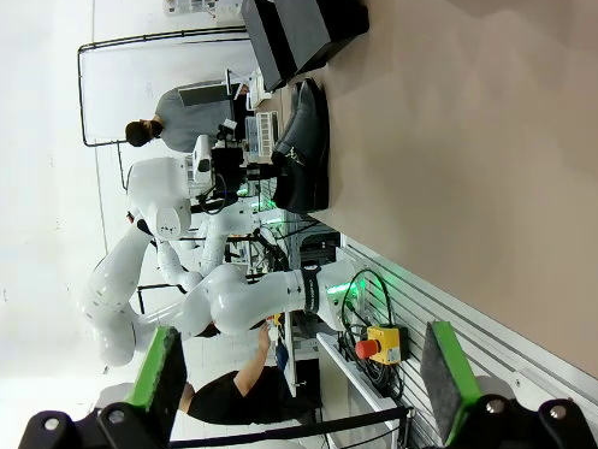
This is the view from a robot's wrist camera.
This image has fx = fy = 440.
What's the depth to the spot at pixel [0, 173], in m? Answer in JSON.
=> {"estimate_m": 4.026}
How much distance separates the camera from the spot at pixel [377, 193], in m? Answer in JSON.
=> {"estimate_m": 0.630}
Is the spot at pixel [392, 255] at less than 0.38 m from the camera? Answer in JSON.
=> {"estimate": false}
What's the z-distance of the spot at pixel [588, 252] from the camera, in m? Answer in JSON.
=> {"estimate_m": 0.254}
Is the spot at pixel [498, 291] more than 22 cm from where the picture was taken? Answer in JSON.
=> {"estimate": true}
